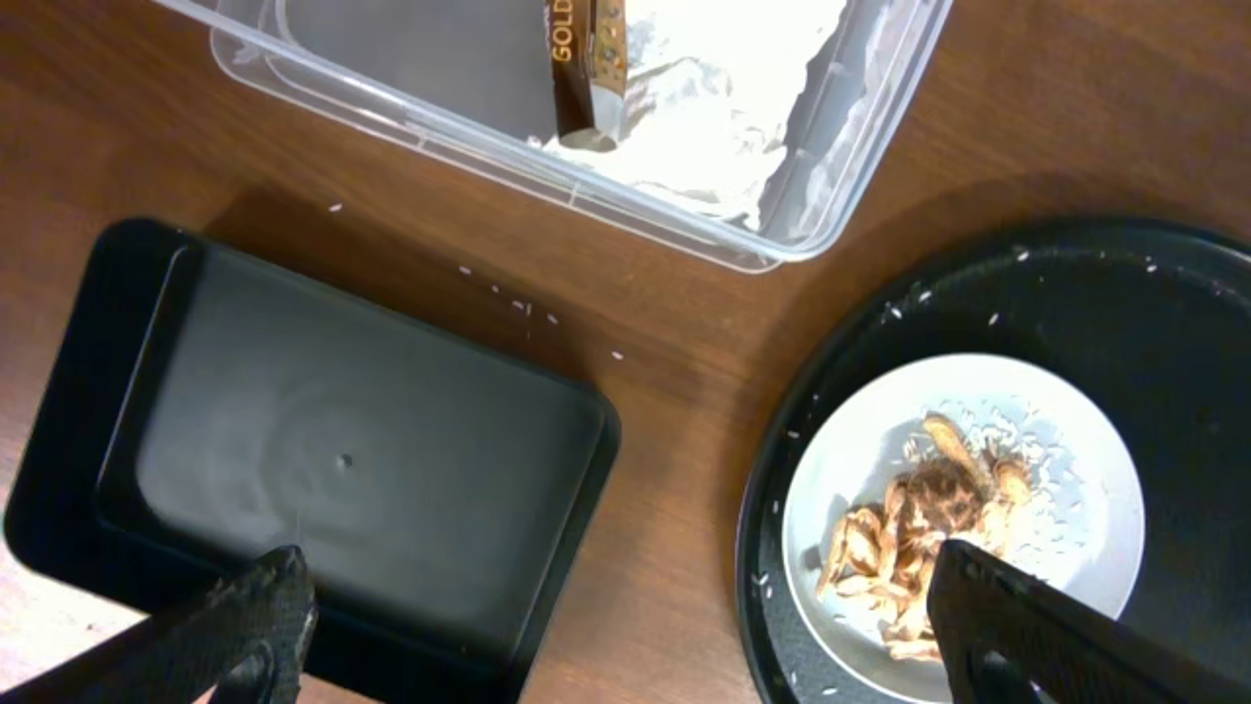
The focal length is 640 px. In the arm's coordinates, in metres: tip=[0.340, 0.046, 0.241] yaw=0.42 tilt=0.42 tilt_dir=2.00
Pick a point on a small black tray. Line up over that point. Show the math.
Small black tray: pixel (266, 417)
Spot straight below the gripper: (628, 398)
Error right in the picture ≈ -0.199 m
Error up in the picture ≈ -0.012 m
Picture right, in the arm's axes = (cos(yaw), sin(yaw)) = (cos(0.42), sin(0.42)) = (0.913, 0.408)
Picture up, in the arm's axes = (-sin(yaw), cos(yaw)) = (-0.408, 0.913)
Move = error right × picture right + error up × picture up = -0.199 × (0.913, 0.408) + (-0.012) × (-0.408, 0.913) = (-0.177, -0.092) m
Goal = tip + move = (0.340, 0.046) + (-0.177, -0.092) = (0.163, -0.046) m
Distance to move = √((-0.177)² + (-0.092)²) = 0.199 m
Lined up to begin with (within 0.02 m)? 0.199 ≥ 0.02, so no
